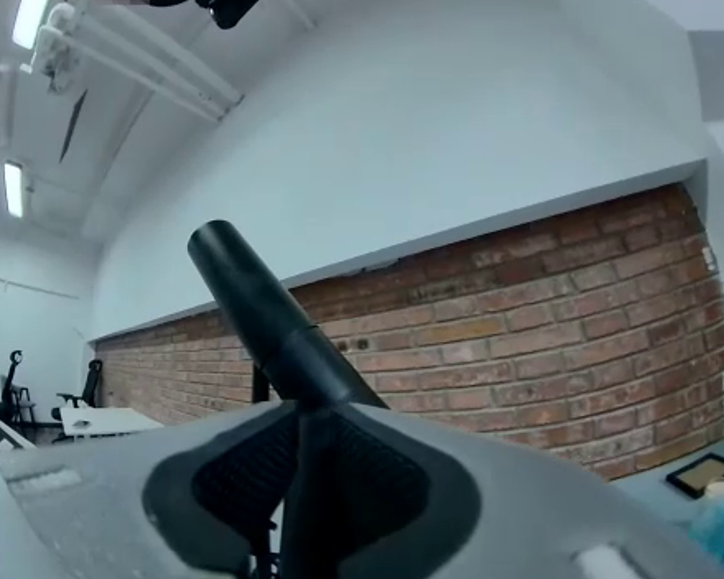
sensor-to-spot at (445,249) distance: 706 mm.
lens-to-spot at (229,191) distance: 1052 mm.
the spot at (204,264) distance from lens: 150 mm.
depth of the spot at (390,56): 769 mm.
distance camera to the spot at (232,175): 1077 mm.
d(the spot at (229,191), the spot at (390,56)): 931 mm.
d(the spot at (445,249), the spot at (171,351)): 1572 mm.
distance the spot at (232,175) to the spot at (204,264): 1209 mm.
